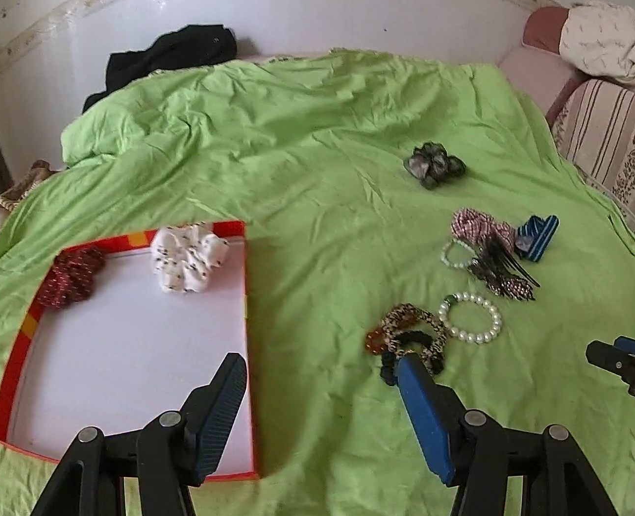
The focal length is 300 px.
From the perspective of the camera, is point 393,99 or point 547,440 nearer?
point 547,440

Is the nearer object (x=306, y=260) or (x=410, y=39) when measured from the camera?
(x=306, y=260)

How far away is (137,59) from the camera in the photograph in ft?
1.728

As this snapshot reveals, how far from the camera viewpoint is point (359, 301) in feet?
0.904

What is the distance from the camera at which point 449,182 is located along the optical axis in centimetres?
46.5

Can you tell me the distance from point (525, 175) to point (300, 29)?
26.21 inches

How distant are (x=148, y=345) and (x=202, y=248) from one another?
10.7 centimetres

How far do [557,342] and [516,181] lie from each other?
0.330 m

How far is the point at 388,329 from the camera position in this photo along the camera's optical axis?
0.245 m

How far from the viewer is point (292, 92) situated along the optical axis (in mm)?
500

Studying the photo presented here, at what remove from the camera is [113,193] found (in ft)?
1.376

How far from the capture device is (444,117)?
1.733ft

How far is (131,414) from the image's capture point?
183mm

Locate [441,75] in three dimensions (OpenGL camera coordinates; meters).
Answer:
(0.265, 0.406, -0.532)

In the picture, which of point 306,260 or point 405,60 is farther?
point 405,60

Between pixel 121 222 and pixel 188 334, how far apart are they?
0.257m

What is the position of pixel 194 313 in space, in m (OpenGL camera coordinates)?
(-0.115, -0.051, -0.262)

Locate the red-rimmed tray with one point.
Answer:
[28,331]
